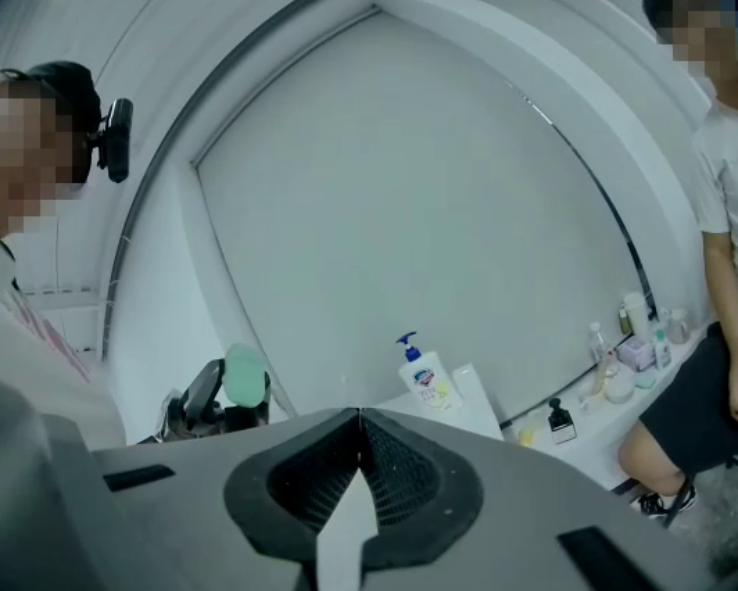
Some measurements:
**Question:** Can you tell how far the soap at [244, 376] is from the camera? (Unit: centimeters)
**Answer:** 21.2 centimetres

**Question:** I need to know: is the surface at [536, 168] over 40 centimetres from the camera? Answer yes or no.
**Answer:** yes

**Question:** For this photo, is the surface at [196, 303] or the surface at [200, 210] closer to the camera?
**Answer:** the surface at [196, 303]

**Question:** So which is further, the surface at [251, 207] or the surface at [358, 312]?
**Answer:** the surface at [251, 207]

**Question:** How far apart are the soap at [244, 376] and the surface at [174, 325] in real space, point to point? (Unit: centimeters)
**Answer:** 112.9 centimetres

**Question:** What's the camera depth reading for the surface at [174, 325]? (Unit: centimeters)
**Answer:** 87.5 centimetres

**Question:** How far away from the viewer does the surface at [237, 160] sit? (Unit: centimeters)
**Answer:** 95.7 centimetres

